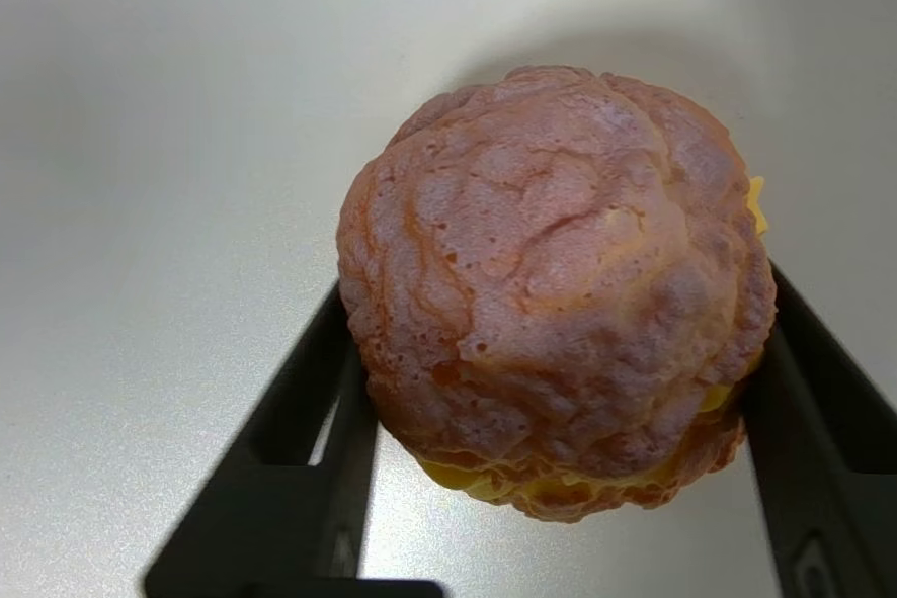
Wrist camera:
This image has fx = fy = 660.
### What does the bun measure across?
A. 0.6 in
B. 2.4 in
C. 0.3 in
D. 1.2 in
B

